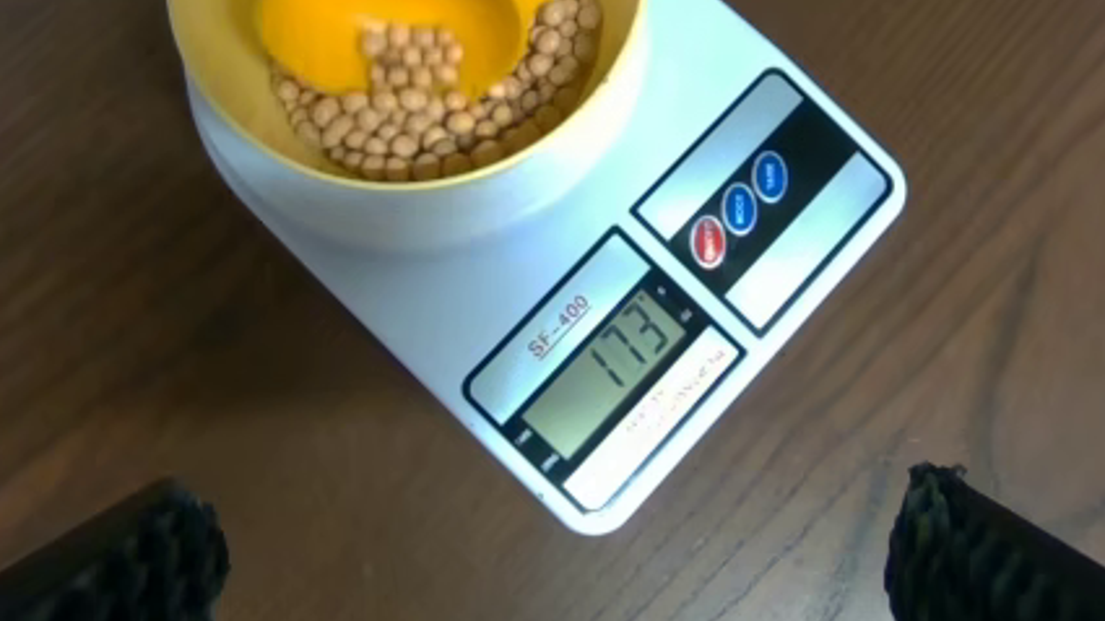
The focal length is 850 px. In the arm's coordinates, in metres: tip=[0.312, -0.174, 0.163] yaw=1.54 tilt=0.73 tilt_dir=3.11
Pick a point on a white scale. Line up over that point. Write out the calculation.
White scale: at (614, 313)
Going straight down, the gripper lands at: (554, 493)
Offset right in the picture ≈ 0.017 m
Offset up in the picture ≈ 0.053 m
Picture right, in the arm's axes = (cos(yaw), sin(yaw)) = (cos(1.54), sin(1.54)) = (0.031, 1.000)
Picture up, in the arm's axes = (-sin(yaw), cos(yaw)) = (-1.000, 0.031)
Move = offset right × picture right + offset up × picture up = 0.017 × (0.031, 1.000) + 0.053 × (-1.000, 0.031) = (-0.052, 0.019) m
Target = tip + move = (0.312, -0.174) + (-0.052, 0.019) = (0.260, -0.155) m
Length of the move = √((-0.052)² + 0.019²) = 0.055 m
Already lined up (within 0.02 m)? 0.055 ≥ 0.02, so no
